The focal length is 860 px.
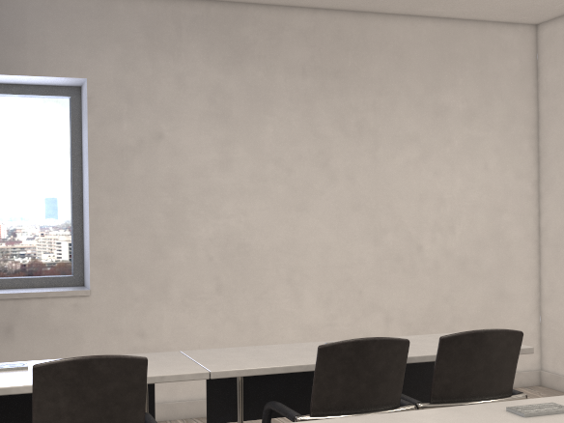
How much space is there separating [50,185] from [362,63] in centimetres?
246

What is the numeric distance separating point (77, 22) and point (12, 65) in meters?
0.52

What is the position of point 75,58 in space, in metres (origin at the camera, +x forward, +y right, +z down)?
(5.76, -1.38, -1.02)

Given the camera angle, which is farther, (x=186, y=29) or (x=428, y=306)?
(x=428, y=306)

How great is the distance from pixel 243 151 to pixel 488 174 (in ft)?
6.64

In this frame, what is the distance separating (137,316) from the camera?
231 inches

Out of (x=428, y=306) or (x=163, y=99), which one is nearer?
(x=163, y=99)

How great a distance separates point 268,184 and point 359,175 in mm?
721

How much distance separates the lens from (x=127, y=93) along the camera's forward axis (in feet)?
19.3

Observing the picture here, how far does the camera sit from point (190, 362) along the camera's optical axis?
11.8ft

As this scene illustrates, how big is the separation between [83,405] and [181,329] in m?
3.10

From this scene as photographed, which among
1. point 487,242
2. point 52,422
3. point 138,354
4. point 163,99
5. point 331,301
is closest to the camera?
point 52,422

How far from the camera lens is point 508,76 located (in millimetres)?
6861

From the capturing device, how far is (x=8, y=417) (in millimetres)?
3657

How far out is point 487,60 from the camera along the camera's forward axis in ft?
22.3

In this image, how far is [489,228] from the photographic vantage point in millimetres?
6785

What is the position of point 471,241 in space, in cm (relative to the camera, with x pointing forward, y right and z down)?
(673, 150, 24)

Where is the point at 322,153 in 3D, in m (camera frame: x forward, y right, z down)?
(6.33, 0.30, -0.43)

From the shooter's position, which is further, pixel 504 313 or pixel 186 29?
pixel 504 313

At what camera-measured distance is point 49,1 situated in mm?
5714

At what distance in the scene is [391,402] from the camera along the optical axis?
10.8 ft

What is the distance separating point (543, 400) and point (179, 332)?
3585 millimetres

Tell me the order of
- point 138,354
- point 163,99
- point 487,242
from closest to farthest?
point 138,354 → point 163,99 → point 487,242
